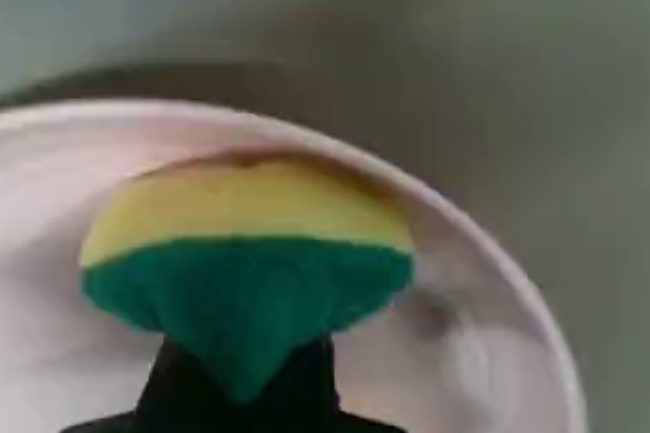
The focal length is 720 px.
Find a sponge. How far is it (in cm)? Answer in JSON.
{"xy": [247, 272], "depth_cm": 13.2}
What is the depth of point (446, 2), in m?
0.148
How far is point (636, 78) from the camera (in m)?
0.156
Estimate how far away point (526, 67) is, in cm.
15.4
